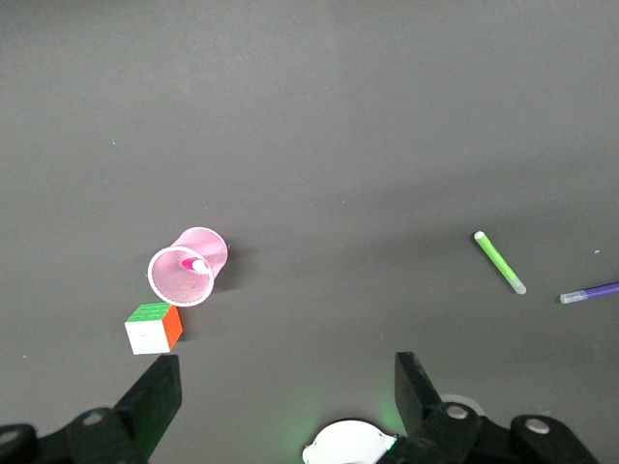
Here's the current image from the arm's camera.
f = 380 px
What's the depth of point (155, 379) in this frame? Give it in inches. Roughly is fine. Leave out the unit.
5
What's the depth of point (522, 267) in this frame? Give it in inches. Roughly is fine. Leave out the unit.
23
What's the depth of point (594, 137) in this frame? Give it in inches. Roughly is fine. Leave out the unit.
20
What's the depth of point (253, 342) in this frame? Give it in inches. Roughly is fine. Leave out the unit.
26
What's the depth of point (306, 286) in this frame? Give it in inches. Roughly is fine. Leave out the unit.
24
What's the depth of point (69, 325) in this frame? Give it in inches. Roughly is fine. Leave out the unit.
26
